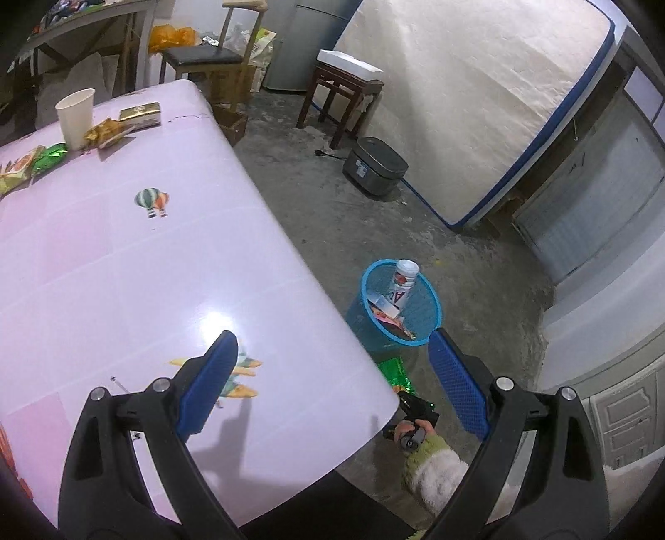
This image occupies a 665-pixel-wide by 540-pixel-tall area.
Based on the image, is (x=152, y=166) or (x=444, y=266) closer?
(x=152, y=166)

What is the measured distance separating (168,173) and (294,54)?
1.820 metres

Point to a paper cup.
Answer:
(76, 116)

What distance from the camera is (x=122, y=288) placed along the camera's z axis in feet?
0.524

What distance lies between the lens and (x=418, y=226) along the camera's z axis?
4.081 feet

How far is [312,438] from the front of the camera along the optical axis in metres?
0.157

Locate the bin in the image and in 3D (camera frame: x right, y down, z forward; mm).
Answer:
(429, 293), at (274, 82, 691)

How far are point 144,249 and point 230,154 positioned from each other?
189mm

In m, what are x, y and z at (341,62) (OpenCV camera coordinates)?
(0.036, -1.038, 1.012)

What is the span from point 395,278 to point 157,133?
0.625 meters

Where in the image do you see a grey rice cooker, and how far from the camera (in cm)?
(376, 166), 109.9 cm

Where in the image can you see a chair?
(208,58)

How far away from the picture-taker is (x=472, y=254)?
132.9 cm

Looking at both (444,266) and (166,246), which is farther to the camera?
(444,266)

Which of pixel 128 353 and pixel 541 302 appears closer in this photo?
pixel 128 353

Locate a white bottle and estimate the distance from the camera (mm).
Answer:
(405, 276), 654 mm

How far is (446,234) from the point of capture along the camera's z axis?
1317 mm

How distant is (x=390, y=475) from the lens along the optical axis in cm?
54.5

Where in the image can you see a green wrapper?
(50, 156)

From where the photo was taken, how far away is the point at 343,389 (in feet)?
0.620

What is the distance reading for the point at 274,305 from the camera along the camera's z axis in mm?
211

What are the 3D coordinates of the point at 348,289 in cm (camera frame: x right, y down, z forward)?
(4.9, 8.5, 86.2)

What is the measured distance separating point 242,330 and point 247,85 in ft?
5.461
